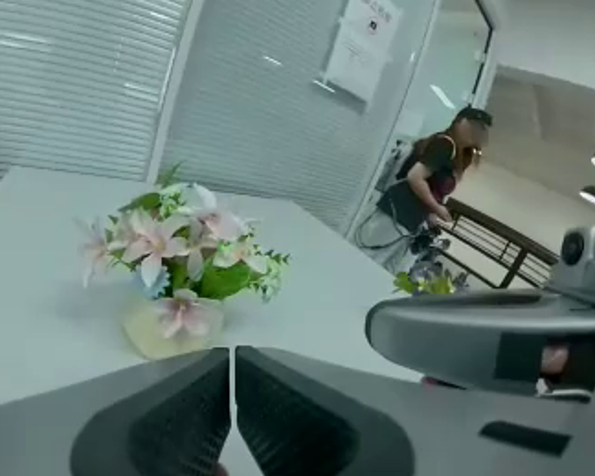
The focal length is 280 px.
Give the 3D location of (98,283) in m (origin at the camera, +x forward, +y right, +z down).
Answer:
(0.330, -0.280, 0.072)

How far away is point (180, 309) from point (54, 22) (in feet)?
2.547

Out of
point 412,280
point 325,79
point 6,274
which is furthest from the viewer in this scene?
point 325,79

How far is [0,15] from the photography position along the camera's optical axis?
29.3cm

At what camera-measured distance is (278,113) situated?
3.101 feet

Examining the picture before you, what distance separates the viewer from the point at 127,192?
633mm

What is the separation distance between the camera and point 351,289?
64.6 cm

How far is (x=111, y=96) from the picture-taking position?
1.910 ft

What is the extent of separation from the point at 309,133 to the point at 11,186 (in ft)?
3.313

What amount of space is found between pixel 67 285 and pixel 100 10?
2.290 feet

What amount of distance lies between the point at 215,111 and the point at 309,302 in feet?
2.149

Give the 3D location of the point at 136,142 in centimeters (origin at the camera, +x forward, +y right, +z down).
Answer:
(68.9, -46.3, -28.2)

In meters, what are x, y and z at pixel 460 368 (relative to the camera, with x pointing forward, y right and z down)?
(0.101, 0.064, 0.050)

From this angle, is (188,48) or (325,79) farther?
(325,79)

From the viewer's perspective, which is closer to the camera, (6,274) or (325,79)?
(6,274)

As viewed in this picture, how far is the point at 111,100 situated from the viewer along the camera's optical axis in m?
0.587

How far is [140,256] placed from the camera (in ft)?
0.741

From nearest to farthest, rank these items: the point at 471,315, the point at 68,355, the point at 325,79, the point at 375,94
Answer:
the point at 471,315, the point at 68,355, the point at 325,79, the point at 375,94

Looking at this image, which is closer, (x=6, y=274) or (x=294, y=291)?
(x=6, y=274)

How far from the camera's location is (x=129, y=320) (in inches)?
10.99

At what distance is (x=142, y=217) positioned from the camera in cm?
23.4

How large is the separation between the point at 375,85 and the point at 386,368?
1.164 m

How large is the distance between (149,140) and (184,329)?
0.669m
